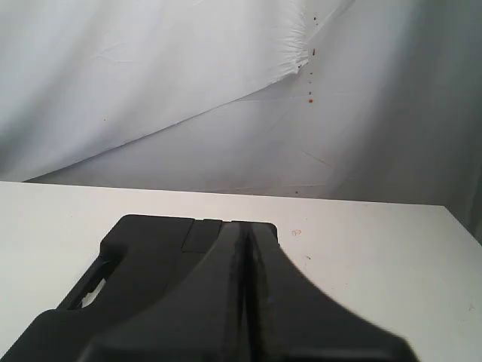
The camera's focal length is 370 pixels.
How far is the case seen at (143, 260) from the end of the gripper fingers? -> 32.4 centimeters.
